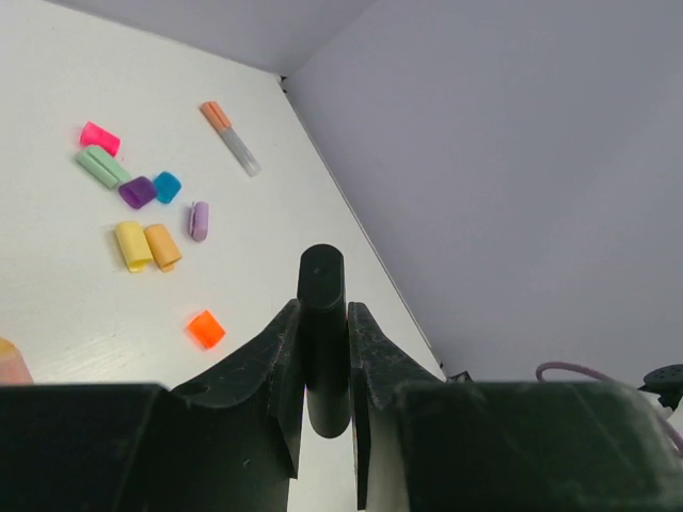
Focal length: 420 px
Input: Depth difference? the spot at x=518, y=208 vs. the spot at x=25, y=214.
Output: 0.448 m
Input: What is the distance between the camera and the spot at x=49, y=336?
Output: 0.295 m
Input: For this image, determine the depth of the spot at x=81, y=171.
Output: 0.376 m
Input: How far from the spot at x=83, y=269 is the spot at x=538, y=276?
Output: 0.726 m
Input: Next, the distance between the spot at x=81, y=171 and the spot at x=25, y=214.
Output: 0.074 m
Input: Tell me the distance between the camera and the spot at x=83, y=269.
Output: 0.338 m
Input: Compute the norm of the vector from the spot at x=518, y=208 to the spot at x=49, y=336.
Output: 0.726 m
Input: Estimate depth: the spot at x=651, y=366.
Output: 0.733 m
